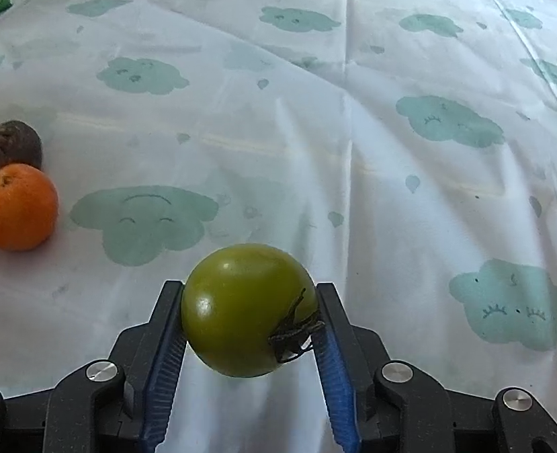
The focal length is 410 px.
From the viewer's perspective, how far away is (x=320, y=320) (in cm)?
10.6

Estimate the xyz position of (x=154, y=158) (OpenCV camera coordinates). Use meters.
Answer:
(-0.064, -0.034, 0.205)

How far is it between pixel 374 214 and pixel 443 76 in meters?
0.147

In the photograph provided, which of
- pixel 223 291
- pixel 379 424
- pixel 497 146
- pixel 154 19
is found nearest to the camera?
pixel 379 424

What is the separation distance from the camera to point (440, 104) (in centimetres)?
24.3

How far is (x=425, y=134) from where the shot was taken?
0.223 metres

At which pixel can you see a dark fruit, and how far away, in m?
(9, 148), 0.175 m

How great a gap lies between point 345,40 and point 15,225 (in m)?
0.254

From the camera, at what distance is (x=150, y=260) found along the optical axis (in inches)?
6.69

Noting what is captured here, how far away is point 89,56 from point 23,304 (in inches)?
7.80

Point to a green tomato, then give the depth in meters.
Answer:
[246, 309], 0.100 meters

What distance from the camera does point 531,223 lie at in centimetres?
18.7

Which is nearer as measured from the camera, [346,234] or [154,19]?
[346,234]

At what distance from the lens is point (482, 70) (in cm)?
27.8

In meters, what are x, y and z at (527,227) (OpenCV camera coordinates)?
(0.129, 0.003, 0.186)

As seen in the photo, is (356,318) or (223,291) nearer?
(223,291)

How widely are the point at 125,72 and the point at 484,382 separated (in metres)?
0.271

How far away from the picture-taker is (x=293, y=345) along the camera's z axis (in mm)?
103

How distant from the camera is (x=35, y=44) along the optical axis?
28.0 cm
